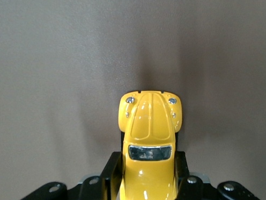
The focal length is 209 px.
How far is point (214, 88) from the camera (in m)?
0.165
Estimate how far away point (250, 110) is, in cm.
17.0
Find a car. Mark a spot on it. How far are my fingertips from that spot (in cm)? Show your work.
Where the fingertips would meet: at (148, 162), depth ~ 16.4 cm
Car: at (149, 154), depth ~ 13.7 cm
Forward = object depth - fingertip depth = 13.7 - 16.4 = -2.7 cm
Right of the fingertips ~ 0.3 cm
Down from the fingertips ~ -1.6 cm
Distance = sqrt(forward**2 + right**2 + down**2) = sqrt((-2.7)**2 + 0.3**2 + (-1.6)**2) = 3.2 cm
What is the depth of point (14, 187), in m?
0.169
